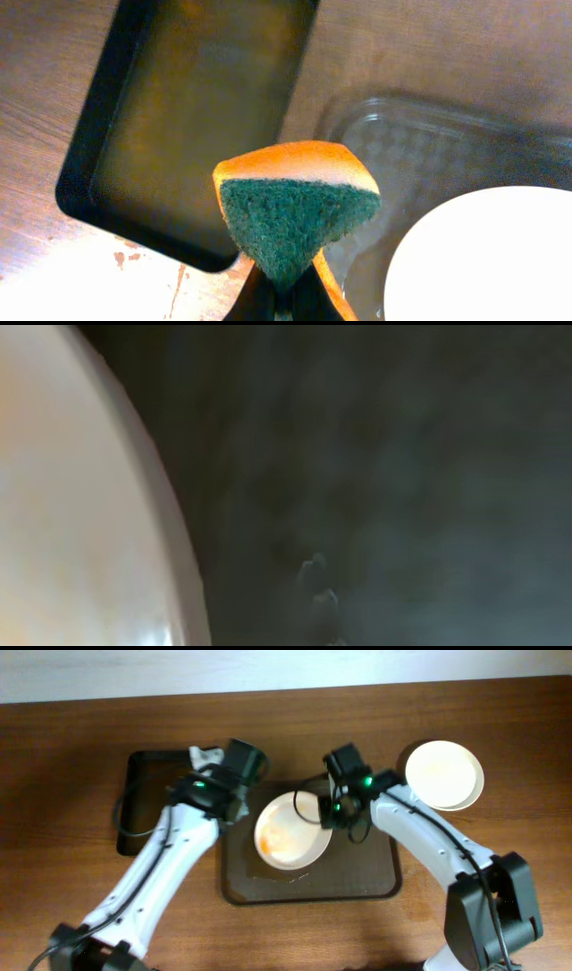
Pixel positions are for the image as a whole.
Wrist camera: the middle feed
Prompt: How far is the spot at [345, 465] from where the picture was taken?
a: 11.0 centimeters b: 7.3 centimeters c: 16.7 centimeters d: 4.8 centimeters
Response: c: 16.7 centimeters

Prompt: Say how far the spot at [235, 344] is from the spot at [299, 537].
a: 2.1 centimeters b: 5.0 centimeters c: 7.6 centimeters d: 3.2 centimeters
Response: b: 5.0 centimeters

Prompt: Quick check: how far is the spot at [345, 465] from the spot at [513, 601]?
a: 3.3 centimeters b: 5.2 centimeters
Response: b: 5.2 centimeters

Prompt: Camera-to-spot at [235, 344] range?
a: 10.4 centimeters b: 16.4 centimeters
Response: b: 16.4 centimeters

